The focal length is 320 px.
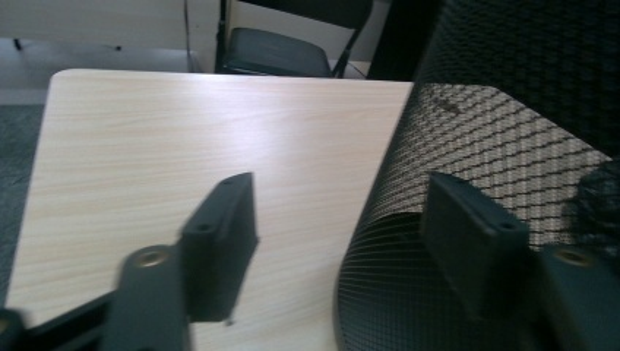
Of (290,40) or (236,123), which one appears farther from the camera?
(290,40)

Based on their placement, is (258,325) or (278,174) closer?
(258,325)

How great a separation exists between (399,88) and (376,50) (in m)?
1.124

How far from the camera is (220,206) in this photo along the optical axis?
8.6cm

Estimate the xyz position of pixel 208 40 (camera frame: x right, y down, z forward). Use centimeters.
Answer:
(-44.9, -59.8, 139.2)

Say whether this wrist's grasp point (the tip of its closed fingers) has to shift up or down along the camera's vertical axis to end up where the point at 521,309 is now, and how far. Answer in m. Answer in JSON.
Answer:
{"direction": "down", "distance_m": 0.021}

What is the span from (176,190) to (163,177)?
0.062 feet

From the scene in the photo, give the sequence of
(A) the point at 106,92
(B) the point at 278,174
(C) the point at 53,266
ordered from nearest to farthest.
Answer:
(C) the point at 53,266
(B) the point at 278,174
(A) the point at 106,92

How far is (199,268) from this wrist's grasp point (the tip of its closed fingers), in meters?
0.055

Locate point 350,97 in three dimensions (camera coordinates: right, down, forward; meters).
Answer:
(0.060, -0.118, 0.476)

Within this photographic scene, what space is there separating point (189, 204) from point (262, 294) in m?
0.095

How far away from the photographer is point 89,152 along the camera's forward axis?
0.868 ft

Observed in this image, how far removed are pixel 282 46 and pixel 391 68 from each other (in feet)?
1.920

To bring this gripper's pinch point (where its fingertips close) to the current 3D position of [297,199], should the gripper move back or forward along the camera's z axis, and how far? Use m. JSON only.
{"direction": "forward", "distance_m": 0.173}

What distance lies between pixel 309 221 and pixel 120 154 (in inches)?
6.80

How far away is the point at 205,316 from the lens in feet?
0.254

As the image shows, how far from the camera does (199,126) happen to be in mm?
330

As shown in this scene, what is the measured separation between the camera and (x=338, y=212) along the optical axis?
0.286 metres

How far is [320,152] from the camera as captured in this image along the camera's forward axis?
349mm

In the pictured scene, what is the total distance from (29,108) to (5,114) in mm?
77

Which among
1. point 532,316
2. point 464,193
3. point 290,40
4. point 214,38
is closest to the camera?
point 532,316

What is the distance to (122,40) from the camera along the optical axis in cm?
126.8

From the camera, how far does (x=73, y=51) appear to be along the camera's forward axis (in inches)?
61.93

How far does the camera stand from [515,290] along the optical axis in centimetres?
6.9

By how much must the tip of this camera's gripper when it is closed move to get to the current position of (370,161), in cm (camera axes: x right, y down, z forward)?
(5.9, -2.4, 24.8)

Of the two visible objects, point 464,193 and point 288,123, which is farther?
point 288,123

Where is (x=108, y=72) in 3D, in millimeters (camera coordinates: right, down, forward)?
(-233, -120, 364)
